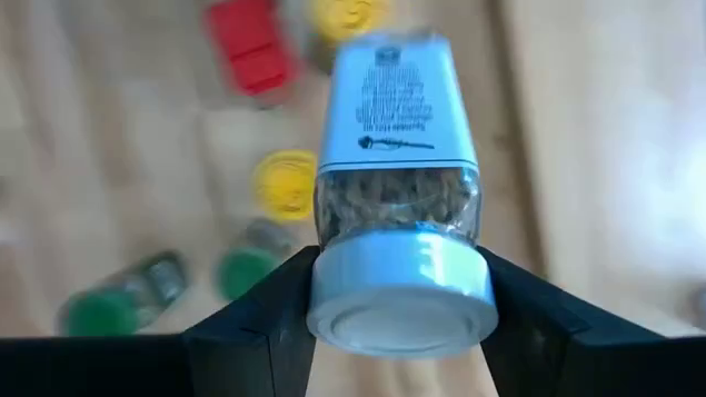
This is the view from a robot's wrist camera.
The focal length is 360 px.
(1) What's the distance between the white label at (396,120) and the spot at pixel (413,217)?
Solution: Approx. 1.2 in.
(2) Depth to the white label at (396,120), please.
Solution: Approx. 3.8 in.
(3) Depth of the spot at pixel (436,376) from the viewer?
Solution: Approx. 14.8 in.
